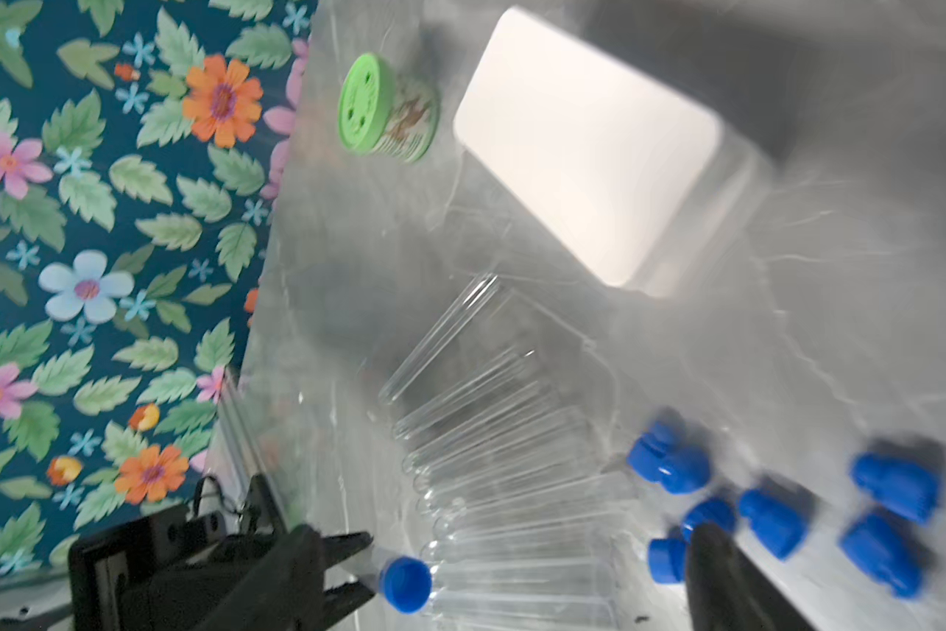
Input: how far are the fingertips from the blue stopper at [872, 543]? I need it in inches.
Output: Roughly 5.1 inches.
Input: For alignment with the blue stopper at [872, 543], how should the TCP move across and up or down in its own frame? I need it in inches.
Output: Right 4.5 inches, then down 1.9 inches.
